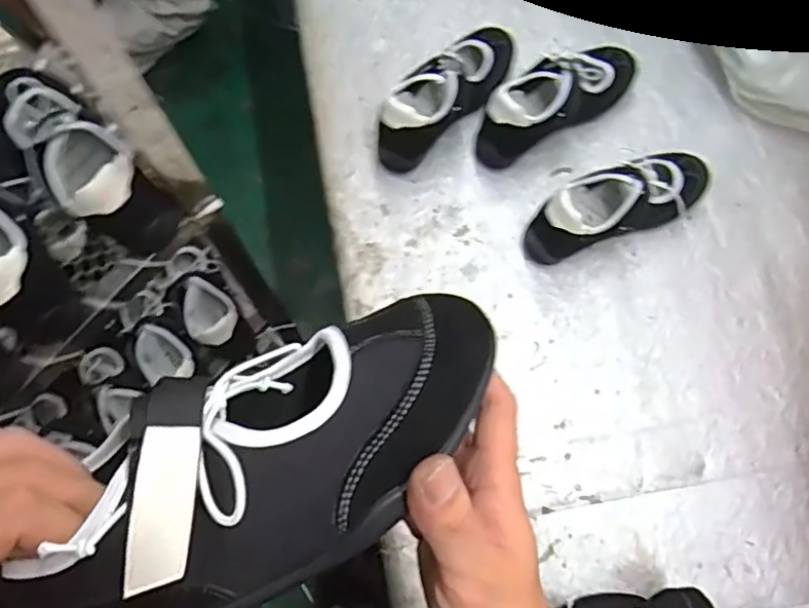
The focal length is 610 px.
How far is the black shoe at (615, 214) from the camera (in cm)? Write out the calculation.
Edge pixels: (523, 236), (709, 169)
Real span across the line of sight ≈ 23.2 cm
Span in the image = √((709 − 523)² + (236 − 169)²) = 198 px
Distance = focal length × real span ÷ span in the image = 610 × 23.2 ÷ 198 = 71.5 cm
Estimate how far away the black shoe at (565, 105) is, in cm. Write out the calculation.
Edge pixels: (475, 146), (634, 56)
Real span across the line of sight ≈ 22.6 cm
Span in the image = √((634 − 475)² + (146 − 56)²) = 183 px
Distance = focal length × real span ÷ span in the image = 610 × 22.6 ÷ 183 = 75.3 cm
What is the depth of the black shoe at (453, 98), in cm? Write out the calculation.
Edge pixels: (377, 156), (510, 34)
Real span across the line of sight ≈ 22.4 cm
Span in the image = √((510 − 377)² + (156 − 34)²) = 180 px
Distance = focal length × real span ÷ span in the image = 610 × 22.4 ÷ 180 = 75.9 cm
